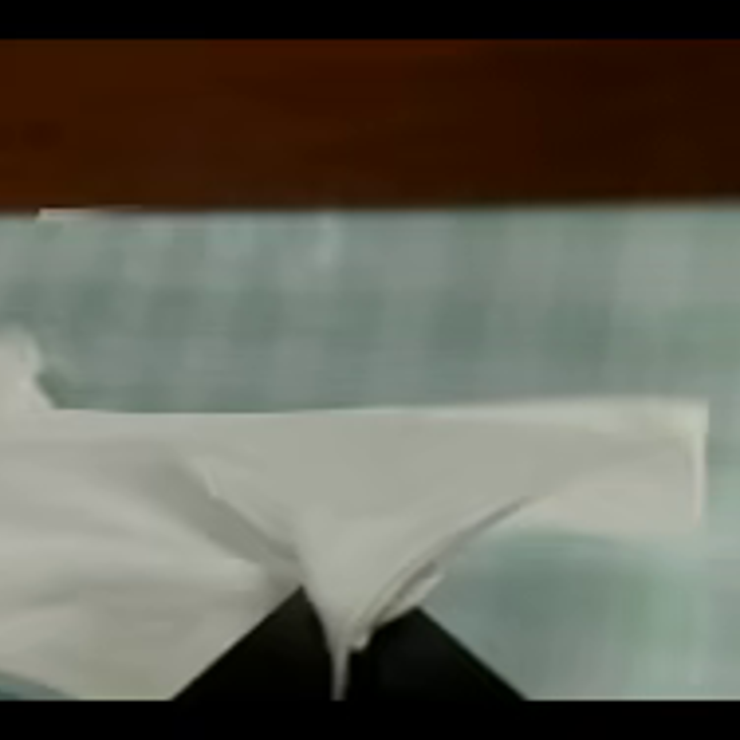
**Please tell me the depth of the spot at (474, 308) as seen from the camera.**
58.9 cm

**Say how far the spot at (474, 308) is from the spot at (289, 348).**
13.1 cm

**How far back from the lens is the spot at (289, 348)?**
62.7 cm

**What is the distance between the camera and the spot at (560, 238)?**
57.8 cm

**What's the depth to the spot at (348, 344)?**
61.2 cm

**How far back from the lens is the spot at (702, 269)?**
54.0 cm

